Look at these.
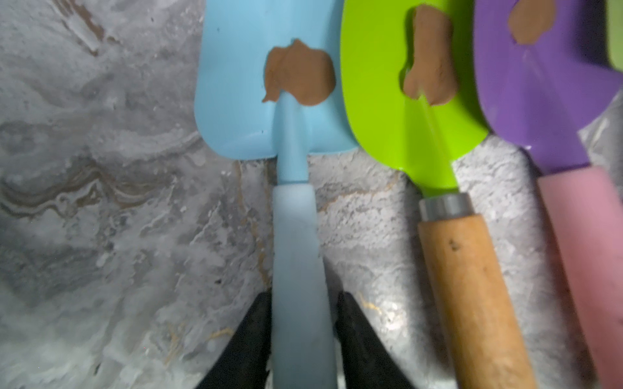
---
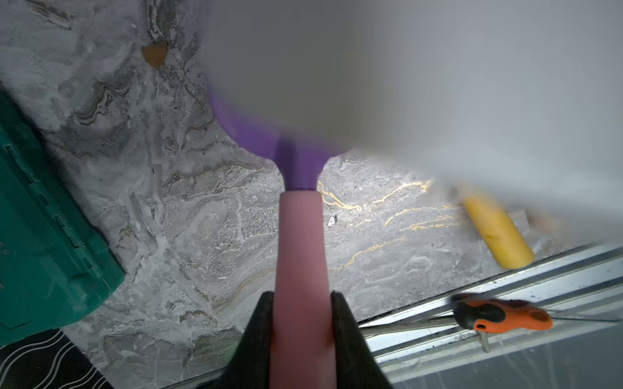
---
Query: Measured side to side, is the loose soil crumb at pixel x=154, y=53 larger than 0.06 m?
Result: nope
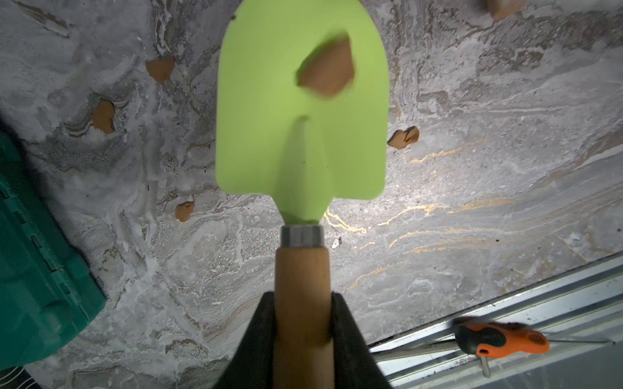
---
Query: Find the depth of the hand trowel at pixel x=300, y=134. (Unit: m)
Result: Roughly 0.092 m.
